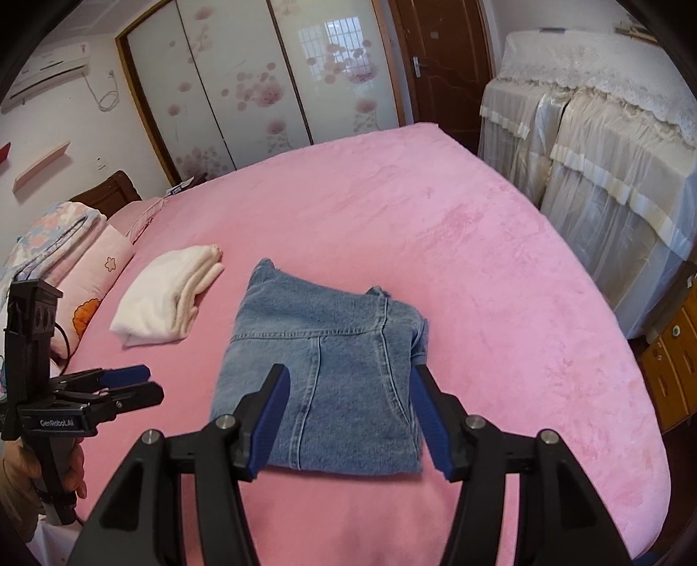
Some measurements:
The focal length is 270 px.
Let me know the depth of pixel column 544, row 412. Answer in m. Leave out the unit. 0.229
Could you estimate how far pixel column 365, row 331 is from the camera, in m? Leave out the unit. 0.353
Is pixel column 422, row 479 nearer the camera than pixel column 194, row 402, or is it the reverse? pixel column 422, row 479
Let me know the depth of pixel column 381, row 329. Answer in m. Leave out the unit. 0.349
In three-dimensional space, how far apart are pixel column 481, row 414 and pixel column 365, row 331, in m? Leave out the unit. 0.185
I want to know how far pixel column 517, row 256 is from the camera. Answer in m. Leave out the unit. 0.411
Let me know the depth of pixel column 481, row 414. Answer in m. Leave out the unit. 0.255
